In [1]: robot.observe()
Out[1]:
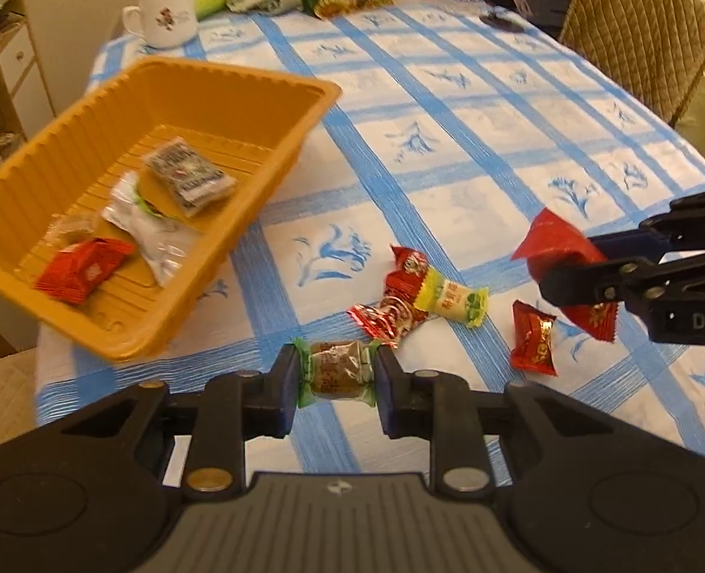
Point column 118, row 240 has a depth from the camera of 29.6 centimeters.
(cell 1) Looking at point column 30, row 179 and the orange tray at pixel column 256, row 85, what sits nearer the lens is point column 30, row 179.
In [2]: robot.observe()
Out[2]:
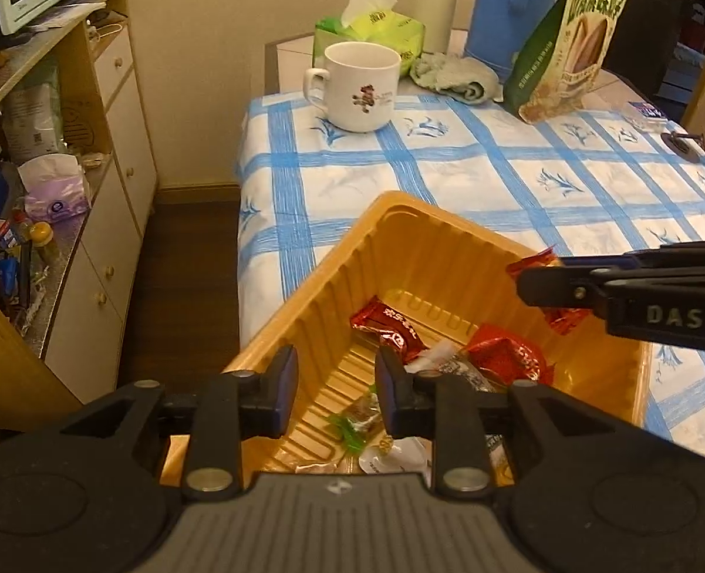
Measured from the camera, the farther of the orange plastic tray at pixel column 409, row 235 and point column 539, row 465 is the orange plastic tray at pixel column 409, row 235.
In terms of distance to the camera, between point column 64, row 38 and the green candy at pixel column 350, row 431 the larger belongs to point column 64, row 38.
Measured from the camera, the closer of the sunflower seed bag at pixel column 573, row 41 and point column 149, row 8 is the sunflower seed bag at pixel column 573, row 41.
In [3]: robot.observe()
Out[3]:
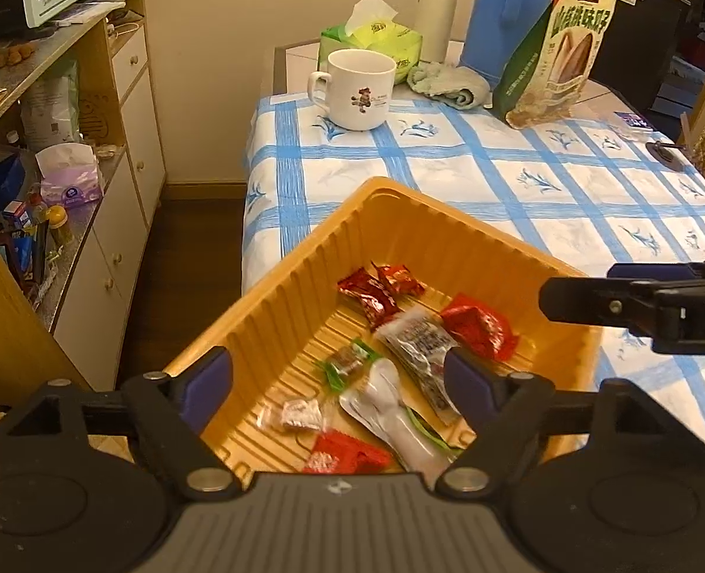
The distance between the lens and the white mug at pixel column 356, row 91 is 46.8 centimeters.
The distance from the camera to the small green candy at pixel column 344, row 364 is 29.4 centimeters.
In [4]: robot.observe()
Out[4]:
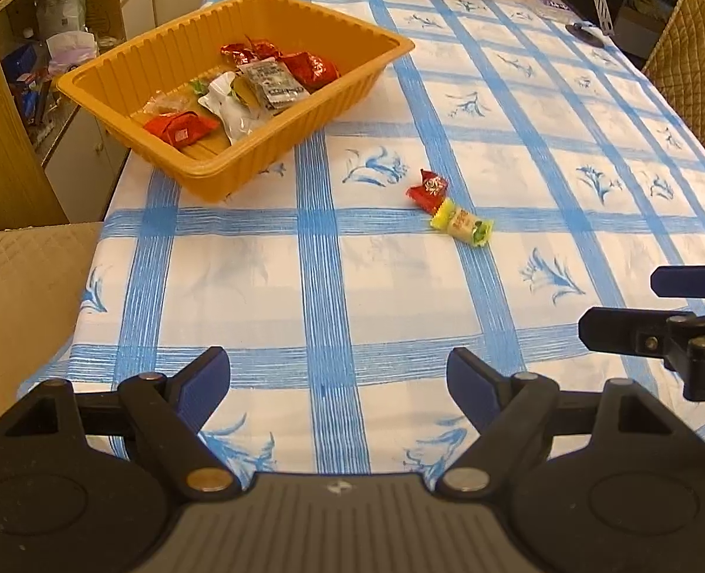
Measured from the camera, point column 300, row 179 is 34.4 centimeters away.
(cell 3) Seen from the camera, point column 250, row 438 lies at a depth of 26.6 centimeters.
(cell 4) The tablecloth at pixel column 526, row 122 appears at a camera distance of 43.9 centimeters.
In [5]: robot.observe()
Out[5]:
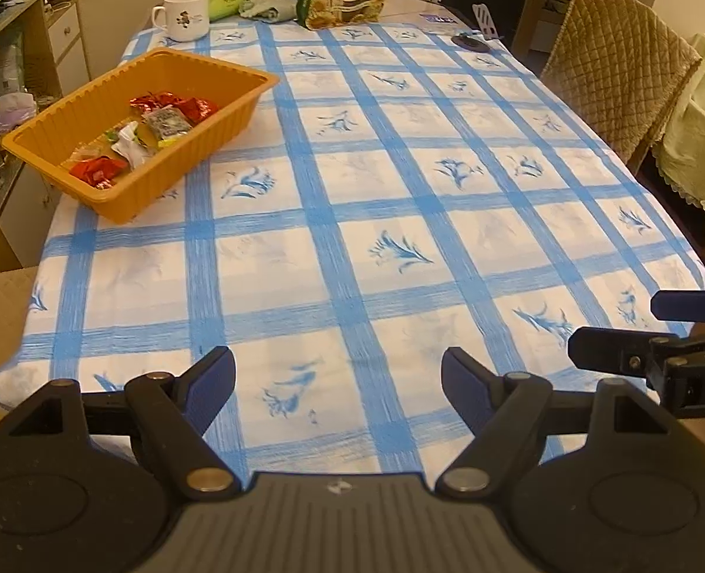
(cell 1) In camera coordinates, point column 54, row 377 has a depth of 22.9 centimeters.
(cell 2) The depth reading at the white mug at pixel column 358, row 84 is 41.3 centimeters.
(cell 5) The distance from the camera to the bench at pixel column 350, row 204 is 44.3 centimeters.
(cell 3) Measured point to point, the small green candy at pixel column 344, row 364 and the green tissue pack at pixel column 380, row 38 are 48.7 centimeters apart.
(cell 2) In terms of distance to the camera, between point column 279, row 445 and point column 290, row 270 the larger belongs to point column 290, row 270.
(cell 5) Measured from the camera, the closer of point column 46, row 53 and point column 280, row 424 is point column 280, row 424.
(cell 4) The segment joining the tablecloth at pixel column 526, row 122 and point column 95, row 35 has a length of 119.4 centimeters.
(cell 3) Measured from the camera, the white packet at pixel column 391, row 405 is 26.6 centimeters away.
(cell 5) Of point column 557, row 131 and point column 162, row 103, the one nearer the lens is point column 162, row 103.
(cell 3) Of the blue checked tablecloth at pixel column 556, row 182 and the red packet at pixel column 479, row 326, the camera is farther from the blue checked tablecloth.
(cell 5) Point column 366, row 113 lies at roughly 56.0 centimeters from the camera.
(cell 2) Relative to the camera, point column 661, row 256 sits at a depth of 17.5 centimeters.
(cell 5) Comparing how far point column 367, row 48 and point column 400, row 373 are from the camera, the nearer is point column 400, row 373.
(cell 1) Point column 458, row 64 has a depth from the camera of 52.6 centimeters.
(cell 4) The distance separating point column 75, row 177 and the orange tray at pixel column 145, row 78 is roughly 69.2 centimeters.
